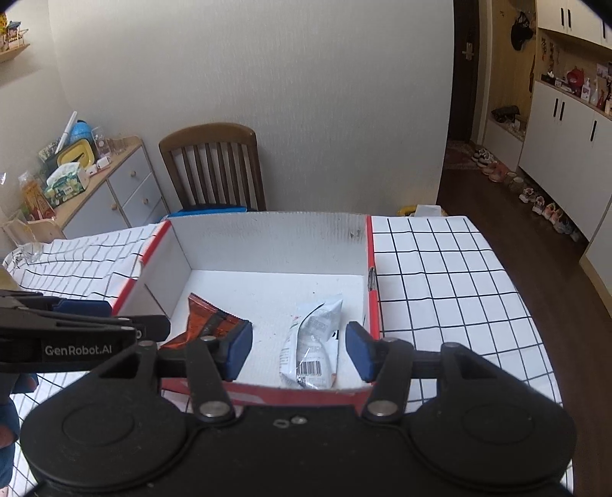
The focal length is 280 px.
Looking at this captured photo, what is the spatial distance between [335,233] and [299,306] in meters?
0.103

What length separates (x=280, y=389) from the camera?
0.630ft

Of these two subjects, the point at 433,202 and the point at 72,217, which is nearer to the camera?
the point at 72,217

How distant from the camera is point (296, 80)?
86.0 centimetres

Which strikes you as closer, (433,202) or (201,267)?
(201,267)

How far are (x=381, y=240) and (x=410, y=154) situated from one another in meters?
0.801

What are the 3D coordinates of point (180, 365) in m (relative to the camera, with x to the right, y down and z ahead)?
(-0.039, 0.034, 0.082)

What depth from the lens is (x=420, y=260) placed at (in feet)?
1.332

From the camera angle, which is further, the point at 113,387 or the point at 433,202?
the point at 433,202

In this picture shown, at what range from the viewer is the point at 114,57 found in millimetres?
709

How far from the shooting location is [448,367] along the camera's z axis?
0.073 meters

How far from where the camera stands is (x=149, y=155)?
1038 millimetres

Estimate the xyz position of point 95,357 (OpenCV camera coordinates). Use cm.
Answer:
(-9.9, 4.6, 10.5)

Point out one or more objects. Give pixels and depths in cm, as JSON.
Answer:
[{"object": "white cardboard box", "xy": [267, 237], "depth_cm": 37.1}, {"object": "drawer cabinet", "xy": [114, 187], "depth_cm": 82.5}, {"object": "white snack packet", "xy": [311, 344], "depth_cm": 30.1}, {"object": "shiny orange snack packet", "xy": [208, 319], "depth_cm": 31.3}]

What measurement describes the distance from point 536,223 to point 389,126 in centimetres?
148.3

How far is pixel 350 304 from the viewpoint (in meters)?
0.366

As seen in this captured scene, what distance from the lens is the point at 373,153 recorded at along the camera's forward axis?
106.1 centimetres

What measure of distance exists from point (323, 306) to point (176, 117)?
1009 mm
